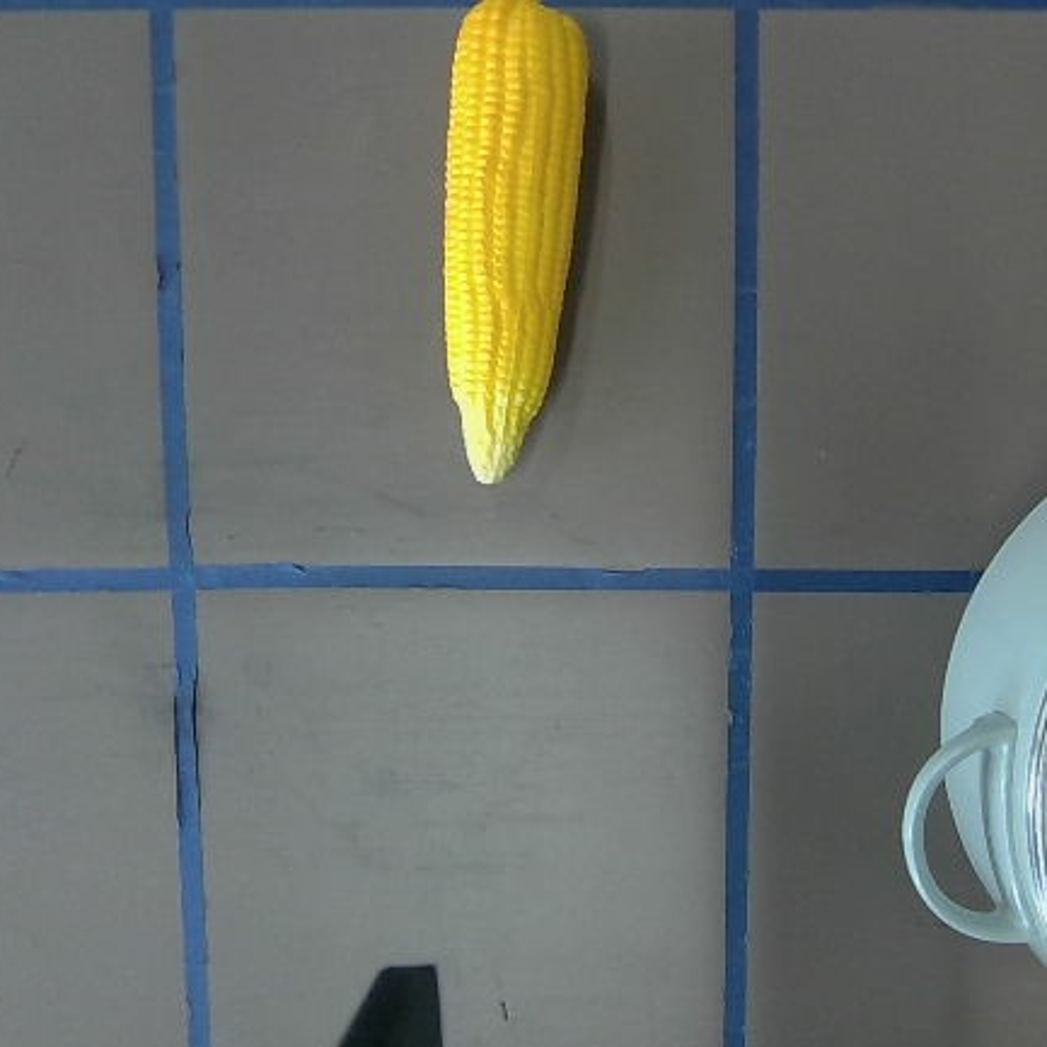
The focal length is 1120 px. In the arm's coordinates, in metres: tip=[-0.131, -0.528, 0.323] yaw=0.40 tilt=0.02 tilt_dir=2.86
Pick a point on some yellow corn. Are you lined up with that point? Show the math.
Yellow corn: at (521, 54)
Going straight down, the gripper lands at: (729, 650)
Offset right in the image ~ -0.077 m
Offset up in the image ~ 0.231 m
Image right, in the arm's axes = (cos(yaw), sin(yaw)) = (cos(0.40), sin(0.40)) = (0.921, 0.389)
Image up, in the arm's axes = (-sin(yaw), cos(yaw)) = (-0.389, 0.921)
Move = offset right * image right + offset up * image up = -0.077 * (0.921, 0.389) + 0.231 * (-0.389, 0.921) = (-0.161, 0.183) m
Goal = tip + move = (-0.131, -0.528) + (-0.161, 0.183) = (-0.292, -0.345) m
Distance to move = sqrt((-0.161)**2 + 0.183**2) = 0.244 m
Lined up (within 0.02 m)? 0.244 >= 0.02, so no
